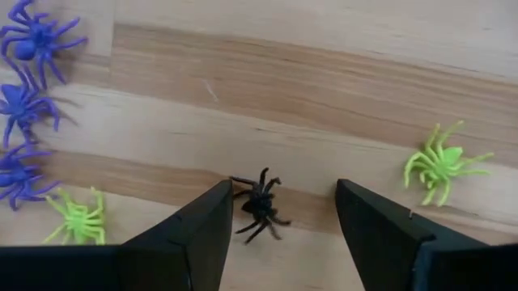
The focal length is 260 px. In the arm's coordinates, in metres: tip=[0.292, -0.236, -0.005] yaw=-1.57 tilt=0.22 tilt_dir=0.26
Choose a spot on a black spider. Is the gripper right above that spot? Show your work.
Black spider: at (259, 204)
Going straight down, the gripper lands at: (289, 187)
Error right in the image ≈ -0.012 m
Error up in the image ≈ -0.007 m
Image right, in the arm's axes = (cos(yaw), sin(yaw)) = (cos(-1.57), sin(-1.57)) = (0.001, -1.000)
Image up, in the arm's axes = (-sin(yaw), cos(yaw)) = (1.000, 0.001)
Move = error right × image right + error up × image up = -0.012 × (0.001, -1.000) + (-0.007) × (1.000, 0.001) = (-0.007, 0.012) m
Target = tip + move = (0.292, -0.236) + (-0.007, 0.012) = (0.285, -0.224) m
Distance to move = √((-0.007)² + 0.012²) = 0.014 m
Lined up (within 0.02 m)? 0.014 < 0.02, so yes
